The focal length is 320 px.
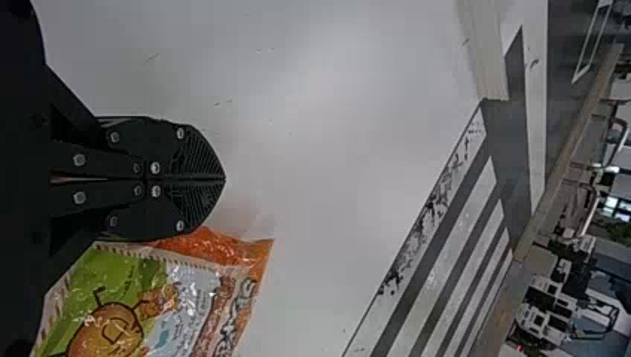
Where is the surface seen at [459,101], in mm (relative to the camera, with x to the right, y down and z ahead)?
(220, -120, 512)

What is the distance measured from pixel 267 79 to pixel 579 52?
5828 millimetres

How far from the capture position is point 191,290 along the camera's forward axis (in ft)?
0.651

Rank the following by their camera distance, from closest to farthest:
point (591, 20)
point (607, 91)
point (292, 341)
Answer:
1. point (292, 341)
2. point (591, 20)
3. point (607, 91)

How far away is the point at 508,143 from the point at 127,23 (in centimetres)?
379.2

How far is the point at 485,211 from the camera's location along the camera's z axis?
11.465 feet

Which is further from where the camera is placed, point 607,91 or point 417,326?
point 607,91

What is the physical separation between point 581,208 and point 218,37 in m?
10.651

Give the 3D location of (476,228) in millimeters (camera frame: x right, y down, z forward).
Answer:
(1665, 546, 3428)

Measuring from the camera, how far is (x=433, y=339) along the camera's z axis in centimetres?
353.9

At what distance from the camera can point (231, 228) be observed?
0.277 meters

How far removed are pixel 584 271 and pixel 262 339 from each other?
9.812m

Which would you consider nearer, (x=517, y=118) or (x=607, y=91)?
(x=517, y=118)

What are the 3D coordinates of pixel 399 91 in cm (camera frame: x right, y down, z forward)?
(9.6, -10.4, 39.1)

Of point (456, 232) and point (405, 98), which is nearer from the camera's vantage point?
point (405, 98)

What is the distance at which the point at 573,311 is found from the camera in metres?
7.536

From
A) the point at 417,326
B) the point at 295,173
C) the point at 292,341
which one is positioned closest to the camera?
the point at 295,173

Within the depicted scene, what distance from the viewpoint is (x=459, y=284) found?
3606mm

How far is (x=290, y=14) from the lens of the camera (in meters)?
0.257

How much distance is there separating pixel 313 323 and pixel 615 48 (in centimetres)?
854.5

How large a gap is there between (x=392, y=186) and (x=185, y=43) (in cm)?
31.6

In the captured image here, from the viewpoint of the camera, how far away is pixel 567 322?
24.042ft

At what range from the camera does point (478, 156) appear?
2826mm
